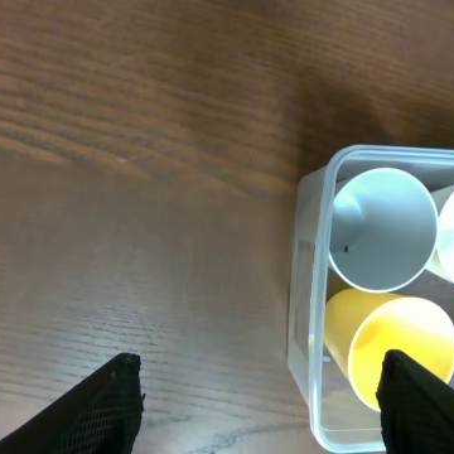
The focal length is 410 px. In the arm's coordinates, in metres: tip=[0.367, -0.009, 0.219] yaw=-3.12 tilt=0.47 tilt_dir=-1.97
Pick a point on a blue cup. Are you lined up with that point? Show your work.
Blue cup: pixel (382, 230)
Going straight down, the gripper lands at: (190, 259)
Gap right in the picture ≈ 0.142 m
Gap up in the picture ≈ 0.025 m
Picture right, in the arm's axes = (cos(yaw), sin(yaw)) = (cos(-3.12), sin(-3.12)) = (-1.000, -0.022)
Picture up, in the arm's axes = (-sin(yaw), cos(yaw)) = (0.022, -1.000)
Move = gap right × picture right + gap up × picture up = 0.142 × (-1.000, -0.022) + 0.025 × (0.022, -1.000) = (-0.141, -0.028) m
Target = tip + move = (0.367, -0.009) + (-0.141, -0.028) = (0.226, -0.037) m
Distance to move = √((-0.141)² + (-0.028)²) = 0.144 m
Lined up (within 0.02 m)? 0.144 ≥ 0.02, so no
